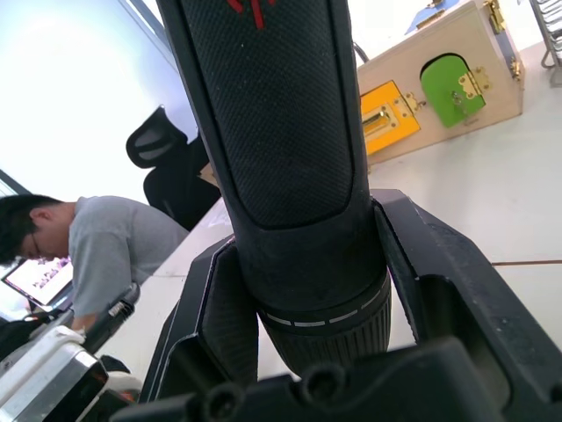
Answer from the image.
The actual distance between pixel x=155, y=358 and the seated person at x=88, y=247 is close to 0.968m.
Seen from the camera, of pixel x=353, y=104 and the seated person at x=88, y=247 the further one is the seated person at x=88, y=247.
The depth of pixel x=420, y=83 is 0.365m.
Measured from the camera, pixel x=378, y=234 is 0.078m away.
